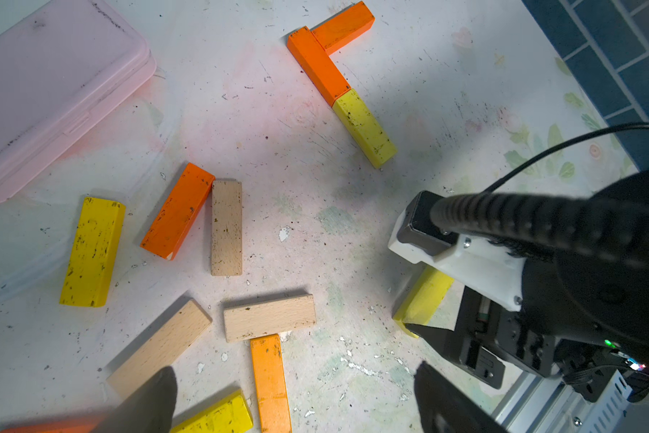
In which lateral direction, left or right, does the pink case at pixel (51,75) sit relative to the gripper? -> left
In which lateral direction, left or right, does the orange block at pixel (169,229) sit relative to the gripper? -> left
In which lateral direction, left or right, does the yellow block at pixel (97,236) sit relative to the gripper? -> left
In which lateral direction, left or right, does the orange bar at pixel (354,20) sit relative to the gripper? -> right
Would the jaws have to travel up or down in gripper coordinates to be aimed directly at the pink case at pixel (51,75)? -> up
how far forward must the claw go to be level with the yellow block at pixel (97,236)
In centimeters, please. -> 12.8 centimeters
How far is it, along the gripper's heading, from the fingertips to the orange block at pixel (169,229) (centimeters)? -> 14.2 centimeters
